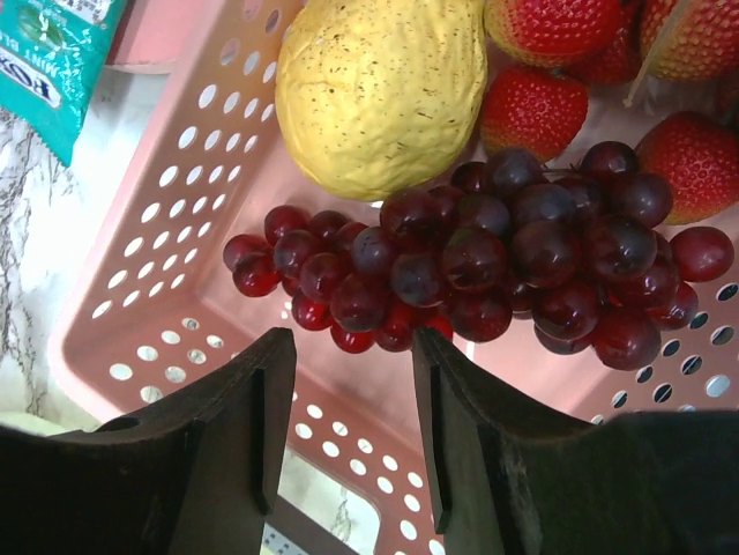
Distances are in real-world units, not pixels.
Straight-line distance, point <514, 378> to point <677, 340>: 7.0 cm.
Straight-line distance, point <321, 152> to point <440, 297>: 6.1 cm.
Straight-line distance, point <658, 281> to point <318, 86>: 12.1 cm.
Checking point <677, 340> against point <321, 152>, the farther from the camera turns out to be point <677, 340>.
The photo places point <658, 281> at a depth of 14.0 cm.
